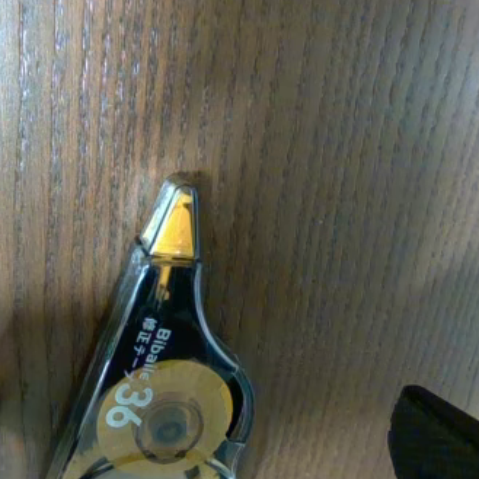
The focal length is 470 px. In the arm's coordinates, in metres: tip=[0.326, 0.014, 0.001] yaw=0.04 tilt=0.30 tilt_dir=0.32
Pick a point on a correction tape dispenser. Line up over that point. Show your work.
Correction tape dispenser: pixel (157, 405)
Going straight down, the gripper lands at: (181, 401)
Error right in the picture ≈ -0.005 m
Error up in the picture ≈ 0.000 m
Picture right, in the arm's axes = (cos(yaw), sin(yaw)) = (cos(0.04), sin(0.04)) = (0.999, 0.040)
Picture up, in the arm's axes = (-sin(yaw), cos(yaw)) = (-0.040, 0.999)
Move = error right × picture right + error up × picture up = -0.005 × (0.999, 0.040) + 0.000 × (-0.040, 0.999) = (-0.005, 0.000) m
New position = tip + move = (0.326, 0.014) + (-0.005, 0.000) = (0.321, 0.014) m
Length of the move = √((-0.005)² + 0.000²) = 0.005 m
Lined up already (within 0.02 m)? 0.005 < 0.02, so yes
